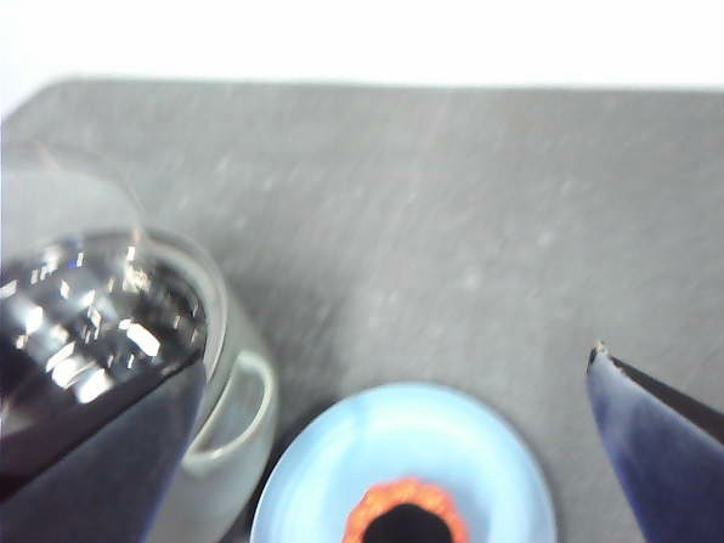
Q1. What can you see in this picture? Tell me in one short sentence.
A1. A pale pot with a handle and a shiny dark top, a light blue plate, and an orange scalloped ring with a dark centre are on a grey surface.

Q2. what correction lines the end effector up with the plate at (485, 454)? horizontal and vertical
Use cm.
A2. right by 6.4 centimetres, then down by 20.7 centimetres

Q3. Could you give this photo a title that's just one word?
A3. Tableware

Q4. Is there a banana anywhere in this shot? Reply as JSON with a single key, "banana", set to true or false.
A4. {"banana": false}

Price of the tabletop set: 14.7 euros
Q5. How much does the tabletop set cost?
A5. 14.7 euros

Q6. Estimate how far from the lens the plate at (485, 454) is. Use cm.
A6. about 40.0 centimetres

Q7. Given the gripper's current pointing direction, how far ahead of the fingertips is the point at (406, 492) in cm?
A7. about 15.0 centimetres

